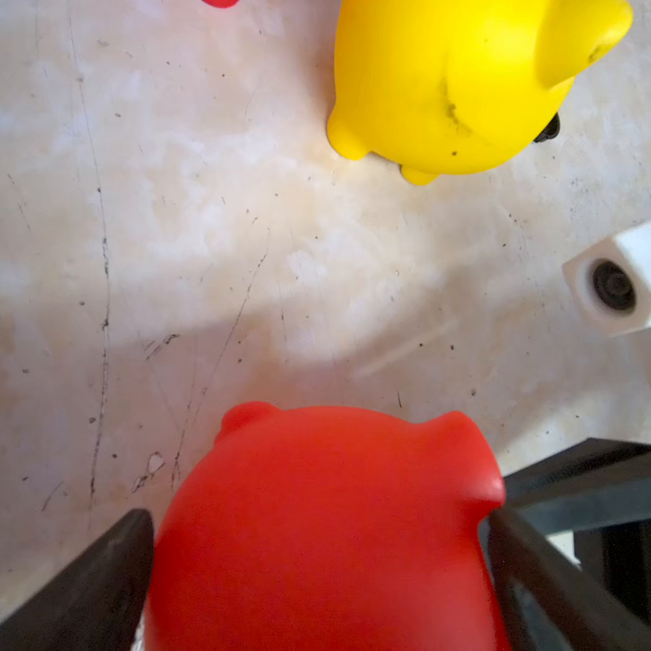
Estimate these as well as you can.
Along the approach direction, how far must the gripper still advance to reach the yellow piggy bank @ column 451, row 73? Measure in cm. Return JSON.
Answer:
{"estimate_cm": 10.8}
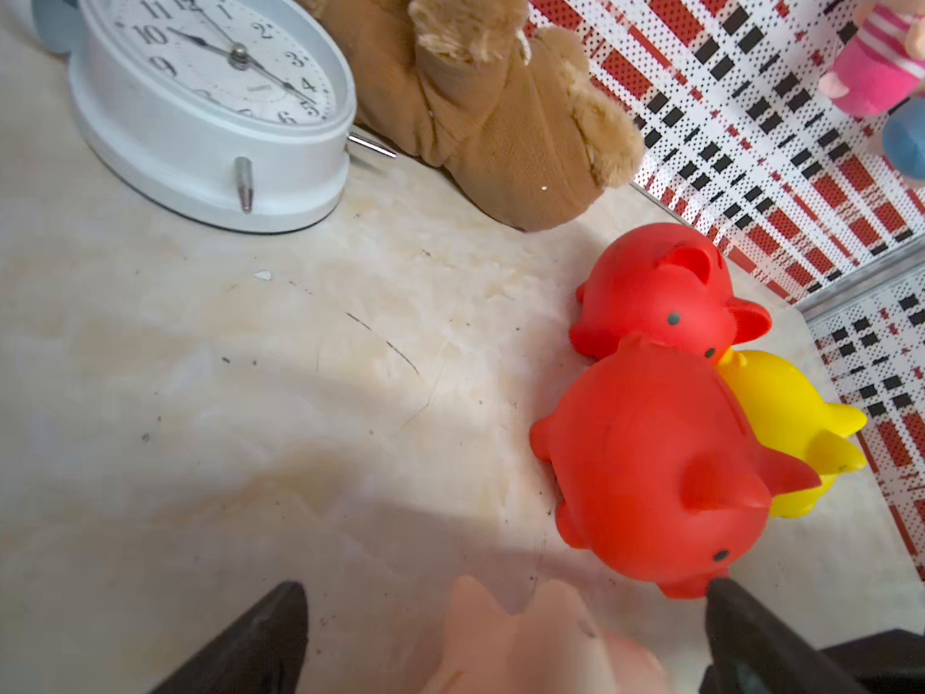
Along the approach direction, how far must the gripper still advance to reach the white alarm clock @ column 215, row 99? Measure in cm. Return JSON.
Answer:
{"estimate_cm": 14.6}
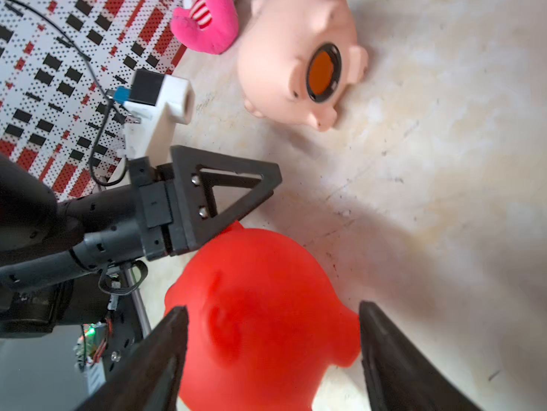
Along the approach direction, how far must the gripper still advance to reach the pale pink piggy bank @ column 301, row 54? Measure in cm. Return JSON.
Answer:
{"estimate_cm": 14.9}
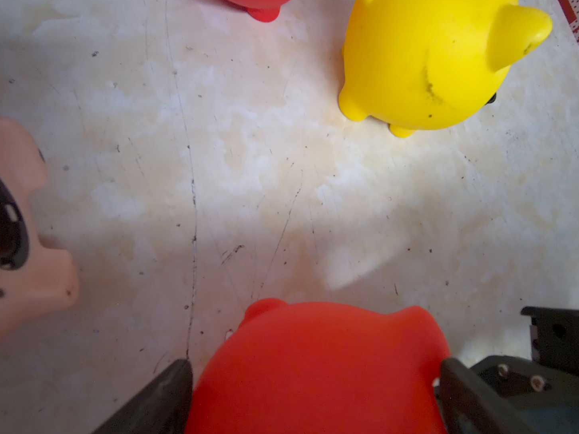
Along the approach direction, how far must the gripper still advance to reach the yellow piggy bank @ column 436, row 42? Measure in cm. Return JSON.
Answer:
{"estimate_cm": 11.6}
